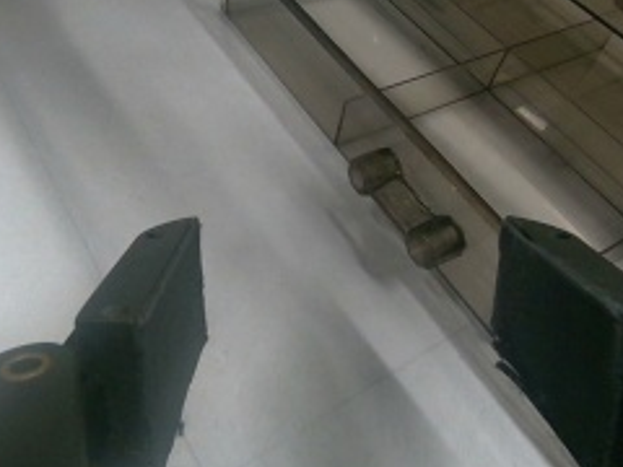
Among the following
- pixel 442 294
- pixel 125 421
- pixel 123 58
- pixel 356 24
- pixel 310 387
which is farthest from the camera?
pixel 356 24

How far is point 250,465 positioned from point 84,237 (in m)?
0.07

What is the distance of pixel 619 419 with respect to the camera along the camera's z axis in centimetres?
6.7

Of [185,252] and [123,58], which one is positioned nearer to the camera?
[185,252]

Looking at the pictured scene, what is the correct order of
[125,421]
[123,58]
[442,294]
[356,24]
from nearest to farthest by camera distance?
[125,421], [442,294], [123,58], [356,24]

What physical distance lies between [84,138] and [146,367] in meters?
0.11

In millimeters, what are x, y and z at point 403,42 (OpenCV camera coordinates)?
(35, -72, 214)

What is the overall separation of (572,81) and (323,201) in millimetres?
95

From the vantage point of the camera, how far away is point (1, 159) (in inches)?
5.99

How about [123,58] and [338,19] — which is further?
[338,19]

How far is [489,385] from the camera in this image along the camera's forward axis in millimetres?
136

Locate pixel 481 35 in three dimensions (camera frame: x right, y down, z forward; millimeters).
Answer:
(63, -74, 211)

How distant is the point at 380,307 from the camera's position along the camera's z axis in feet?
0.47

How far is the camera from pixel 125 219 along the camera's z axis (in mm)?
147

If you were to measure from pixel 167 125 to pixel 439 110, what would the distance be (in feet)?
0.30

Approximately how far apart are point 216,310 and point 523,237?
0.254 ft

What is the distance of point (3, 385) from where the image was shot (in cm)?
6.1

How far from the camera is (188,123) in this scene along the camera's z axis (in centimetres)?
17.1

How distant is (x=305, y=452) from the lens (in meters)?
0.12

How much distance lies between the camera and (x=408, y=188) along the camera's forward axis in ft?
0.48

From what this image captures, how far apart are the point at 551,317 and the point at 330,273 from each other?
0.247 feet

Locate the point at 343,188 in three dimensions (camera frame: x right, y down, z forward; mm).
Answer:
(9, -13, 166)

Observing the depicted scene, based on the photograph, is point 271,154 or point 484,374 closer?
point 484,374
